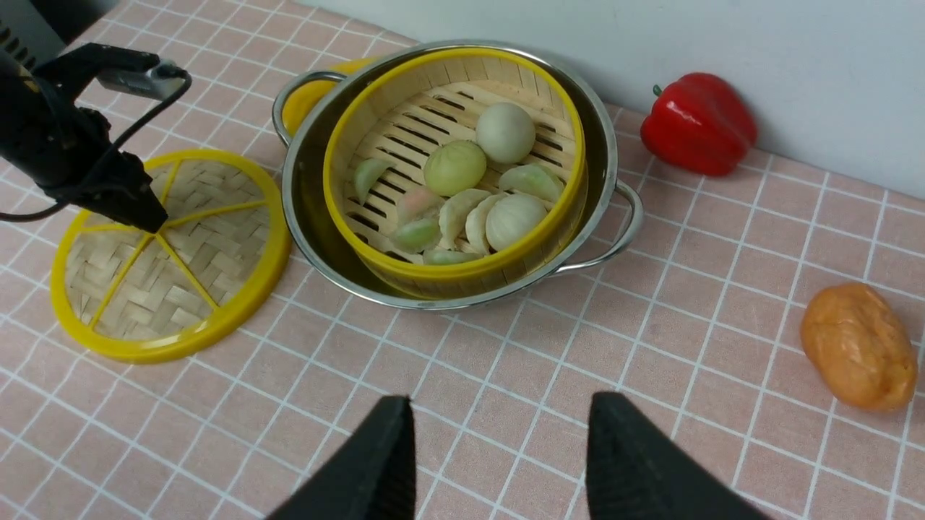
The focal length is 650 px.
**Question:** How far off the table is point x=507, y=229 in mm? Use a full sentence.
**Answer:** Point x=507, y=229 is 73 mm above the table.

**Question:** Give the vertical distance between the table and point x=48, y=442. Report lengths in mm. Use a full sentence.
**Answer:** Point x=48, y=442 is 0 mm above the table.

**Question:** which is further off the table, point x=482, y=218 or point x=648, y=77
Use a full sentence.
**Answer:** The one that's higher is point x=482, y=218.

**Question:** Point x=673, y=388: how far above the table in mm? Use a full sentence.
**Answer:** Measured up from the table, point x=673, y=388 is at 0 mm.

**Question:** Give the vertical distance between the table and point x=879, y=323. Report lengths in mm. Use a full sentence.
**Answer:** Point x=879, y=323 is 58 mm above the table.

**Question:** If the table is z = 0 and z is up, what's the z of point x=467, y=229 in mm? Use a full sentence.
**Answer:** Measured up from the table, point x=467, y=229 is at 55 mm.

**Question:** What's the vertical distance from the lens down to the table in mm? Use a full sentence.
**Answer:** The camera is 491 mm above the table.

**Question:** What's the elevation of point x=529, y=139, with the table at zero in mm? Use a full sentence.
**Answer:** Relative to the table, the height of point x=529, y=139 is 60 mm.

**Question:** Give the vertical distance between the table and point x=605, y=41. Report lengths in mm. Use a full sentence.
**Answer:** Point x=605, y=41 is 65 mm above the table.

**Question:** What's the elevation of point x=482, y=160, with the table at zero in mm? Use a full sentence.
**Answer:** Measured up from the table, point x=482, y=160 is at 61 mm.

